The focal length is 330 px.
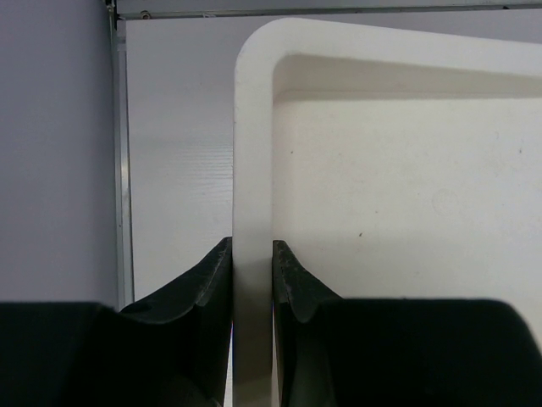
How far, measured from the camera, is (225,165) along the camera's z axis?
401 mm

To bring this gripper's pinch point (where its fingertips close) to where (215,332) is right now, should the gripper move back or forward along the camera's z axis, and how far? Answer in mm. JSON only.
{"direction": "back", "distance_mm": 64}

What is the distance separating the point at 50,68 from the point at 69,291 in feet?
0.75

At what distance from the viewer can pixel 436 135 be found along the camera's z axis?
165mm

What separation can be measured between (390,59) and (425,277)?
10.5cm

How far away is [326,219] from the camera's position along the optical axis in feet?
0.52

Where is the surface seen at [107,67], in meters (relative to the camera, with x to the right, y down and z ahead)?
(-0.201, -0.176, 0.409)

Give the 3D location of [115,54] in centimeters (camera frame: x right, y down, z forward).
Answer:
(-18.9, -19.1, 40.6)

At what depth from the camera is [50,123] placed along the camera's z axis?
32.6cm

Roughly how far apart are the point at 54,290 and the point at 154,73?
10.55 inches

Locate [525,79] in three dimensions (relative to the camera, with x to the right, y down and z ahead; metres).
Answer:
(0.120, -0.060, 0.152)

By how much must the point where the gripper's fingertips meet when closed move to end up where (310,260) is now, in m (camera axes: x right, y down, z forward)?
(0.026, 0.008, 0.008)

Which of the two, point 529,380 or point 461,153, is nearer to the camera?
point 529,380

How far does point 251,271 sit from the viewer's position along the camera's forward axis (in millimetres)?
120

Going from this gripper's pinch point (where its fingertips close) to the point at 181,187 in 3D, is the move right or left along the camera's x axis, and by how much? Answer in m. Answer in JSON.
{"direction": "left", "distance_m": 0.098}

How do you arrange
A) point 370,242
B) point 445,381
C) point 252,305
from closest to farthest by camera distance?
point 445,381 < point 252,305 < point 370,242

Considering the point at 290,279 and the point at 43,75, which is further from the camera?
the point at 43,75

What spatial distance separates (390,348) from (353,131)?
0.467 ft

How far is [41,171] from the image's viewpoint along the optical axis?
1.013 feet

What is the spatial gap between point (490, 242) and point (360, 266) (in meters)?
0.07

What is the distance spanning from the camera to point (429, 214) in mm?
165

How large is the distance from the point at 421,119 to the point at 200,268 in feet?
0.43

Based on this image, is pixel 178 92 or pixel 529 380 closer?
pixel 529 380

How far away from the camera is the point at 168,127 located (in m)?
0.40

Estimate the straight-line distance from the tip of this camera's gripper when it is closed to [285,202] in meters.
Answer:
0.03

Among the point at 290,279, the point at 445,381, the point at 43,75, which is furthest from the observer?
the point at 43,75

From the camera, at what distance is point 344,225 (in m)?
0.16
